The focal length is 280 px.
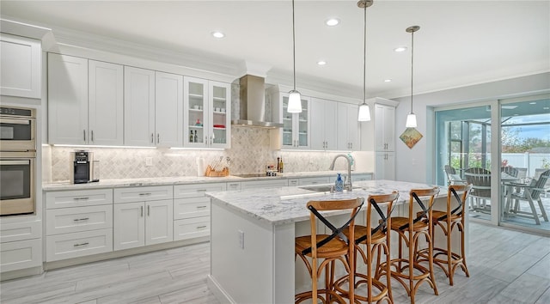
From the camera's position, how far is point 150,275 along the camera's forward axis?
2961 millimetres

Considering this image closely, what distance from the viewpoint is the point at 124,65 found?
368 centimetres

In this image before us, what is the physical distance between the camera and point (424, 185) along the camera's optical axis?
3.53 metres

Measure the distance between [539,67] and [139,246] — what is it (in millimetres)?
6370

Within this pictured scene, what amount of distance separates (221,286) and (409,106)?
17.7 feet

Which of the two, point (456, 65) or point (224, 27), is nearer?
point (224, 27)

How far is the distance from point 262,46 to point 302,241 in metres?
2.75

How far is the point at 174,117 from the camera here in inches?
160

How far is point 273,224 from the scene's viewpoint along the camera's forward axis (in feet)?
5.72

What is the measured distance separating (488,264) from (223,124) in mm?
3953

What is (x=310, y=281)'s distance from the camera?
256cm

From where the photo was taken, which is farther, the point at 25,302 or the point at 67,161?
the point at 67,161

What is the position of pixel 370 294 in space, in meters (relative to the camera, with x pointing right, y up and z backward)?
(0.72, -1.07, -2.10)

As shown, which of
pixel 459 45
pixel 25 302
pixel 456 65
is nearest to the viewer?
pixel 25 302

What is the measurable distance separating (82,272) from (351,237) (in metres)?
2.90

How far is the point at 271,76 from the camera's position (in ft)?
16.5

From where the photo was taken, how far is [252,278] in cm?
198

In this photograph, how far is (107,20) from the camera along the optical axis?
3.08 meters

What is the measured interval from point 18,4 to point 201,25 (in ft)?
5.67

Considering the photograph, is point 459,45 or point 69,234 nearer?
point 69,234

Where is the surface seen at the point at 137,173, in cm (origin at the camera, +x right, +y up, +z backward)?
(-197, -30, -405)

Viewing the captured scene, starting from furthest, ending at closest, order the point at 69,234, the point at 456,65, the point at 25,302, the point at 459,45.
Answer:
the point at 456,65, the point at 459,45, the point at 69,234, the point at 25,302

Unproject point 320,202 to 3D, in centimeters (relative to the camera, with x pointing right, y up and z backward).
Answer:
(29, -32, -178)
